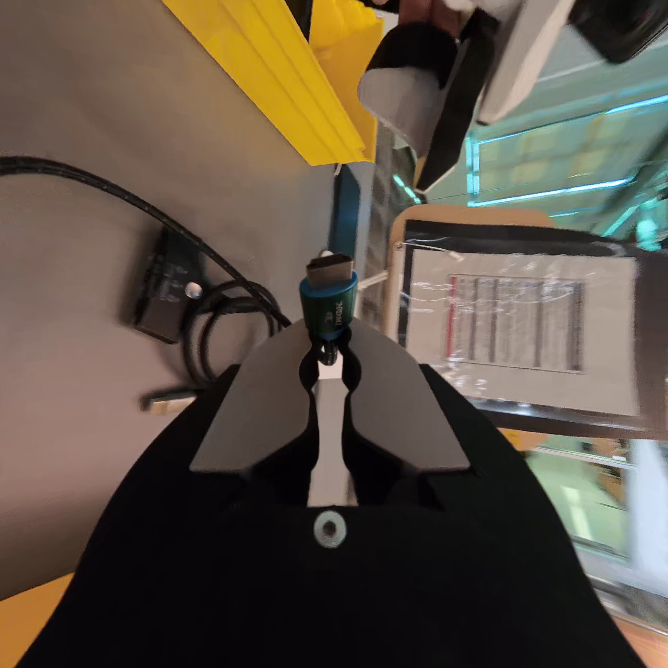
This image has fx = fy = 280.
distance between the switch at pixel (x=164, y=285) and the tabletop at pixel (x=90, y=144) ... 105 mm.
estimated depth of the switch at pixel (x=164, y=285) ... 230 mm.
more distant of the tabletop at pixel (x=90, y=144) / the green plug at pixel (x=328, y=302) ... The tabletop.
real distance point (x=219, y=252) to the green plug at pixel (x=328, y=302) ... 250 mm.
distance camera to point (x=219, y=252) ... 298 mm.
more remote of point (x=463, y=412) and point (x=290, y=176) ... Point (x=290, y=176).
